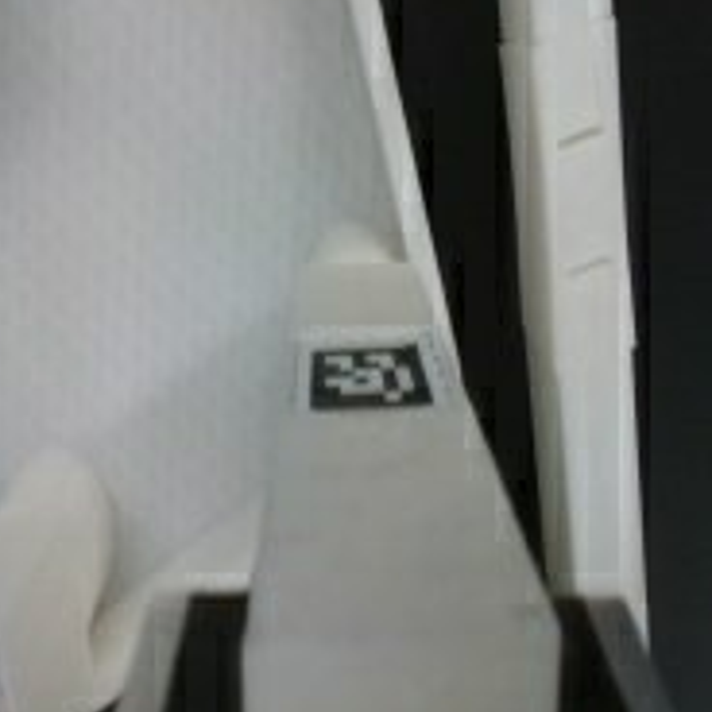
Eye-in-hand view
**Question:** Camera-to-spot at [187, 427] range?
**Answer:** about 19.3 cm

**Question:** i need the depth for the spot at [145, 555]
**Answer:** about 19.8 cm

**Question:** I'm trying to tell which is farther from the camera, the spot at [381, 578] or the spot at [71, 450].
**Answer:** the spot at [71, 450]

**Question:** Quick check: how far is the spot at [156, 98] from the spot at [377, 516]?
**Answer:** about 13.2 cm

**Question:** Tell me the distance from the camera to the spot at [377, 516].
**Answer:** about 7.2 cm

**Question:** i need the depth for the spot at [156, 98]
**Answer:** about 17.6 cm

